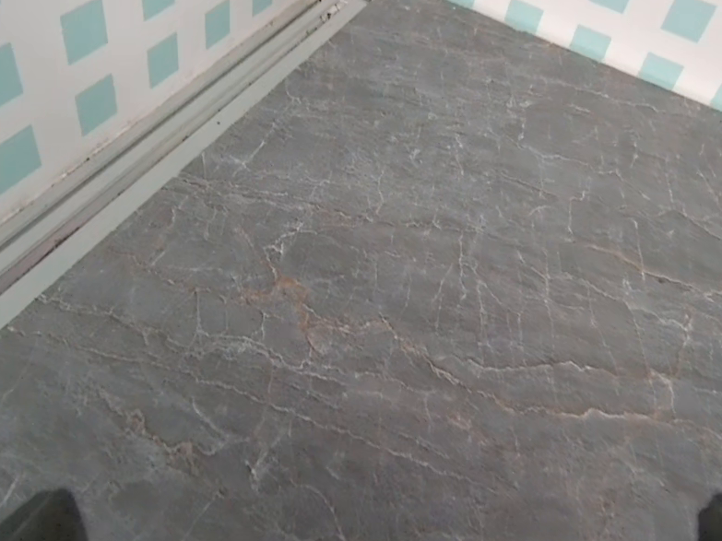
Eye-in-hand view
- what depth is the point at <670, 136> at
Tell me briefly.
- It's roughly 0.414m from the lens.
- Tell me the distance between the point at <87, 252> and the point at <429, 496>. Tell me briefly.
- ~0.184m
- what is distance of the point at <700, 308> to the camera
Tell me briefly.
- It's about 0.325m away.
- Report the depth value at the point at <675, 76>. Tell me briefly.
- 0.482m, roughly.
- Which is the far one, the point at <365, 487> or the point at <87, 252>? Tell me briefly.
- My answer is the point at <87, 252>.
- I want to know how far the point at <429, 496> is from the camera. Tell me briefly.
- About 0.250m.
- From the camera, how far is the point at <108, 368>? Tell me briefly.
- Estimated at 0.263m.
